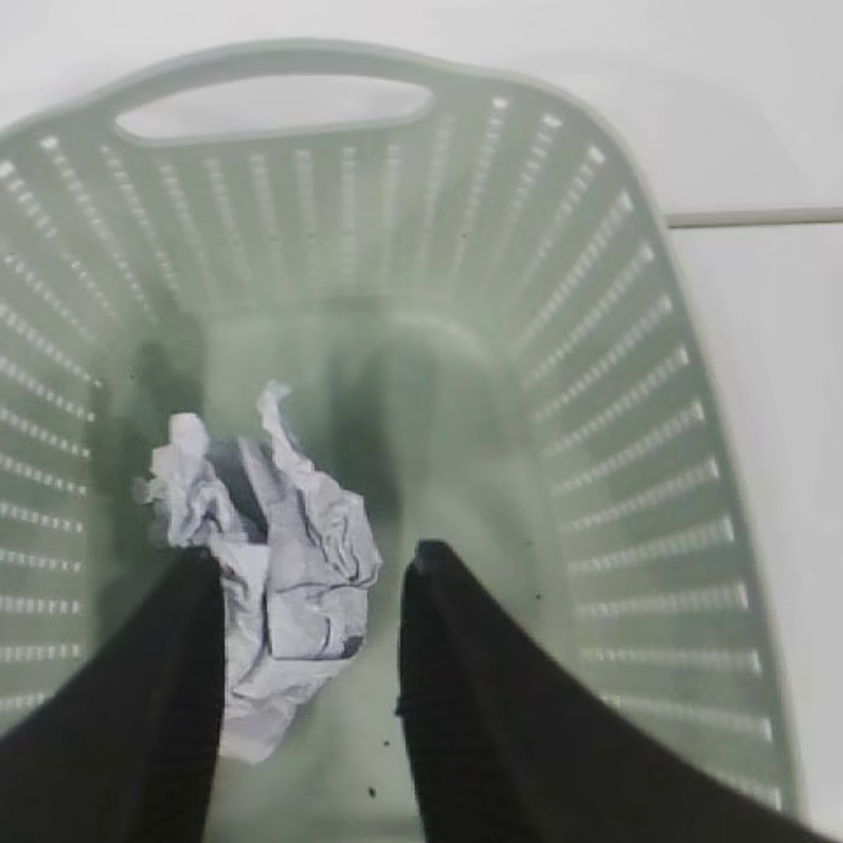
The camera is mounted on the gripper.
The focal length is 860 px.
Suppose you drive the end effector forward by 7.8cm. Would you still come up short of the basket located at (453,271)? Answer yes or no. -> yes
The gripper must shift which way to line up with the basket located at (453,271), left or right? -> Hmm, right.
